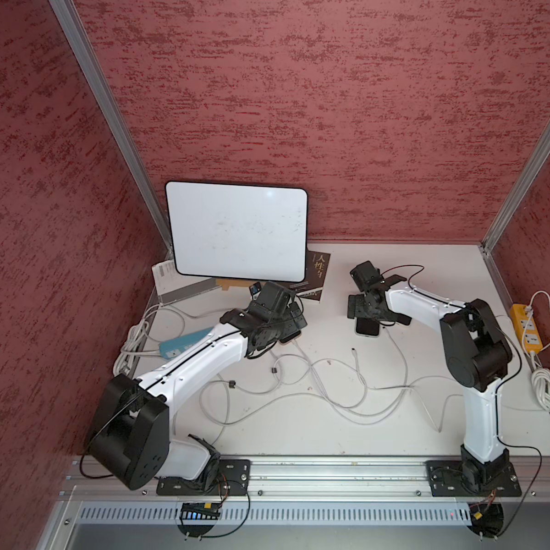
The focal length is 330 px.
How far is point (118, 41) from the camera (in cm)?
77.9
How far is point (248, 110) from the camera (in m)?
0.893
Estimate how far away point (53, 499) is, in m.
0.720
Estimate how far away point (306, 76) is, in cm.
82.8
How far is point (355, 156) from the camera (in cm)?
99.4
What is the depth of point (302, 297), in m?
1.064
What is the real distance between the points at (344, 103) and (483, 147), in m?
0.440
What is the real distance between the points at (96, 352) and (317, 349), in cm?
57.9
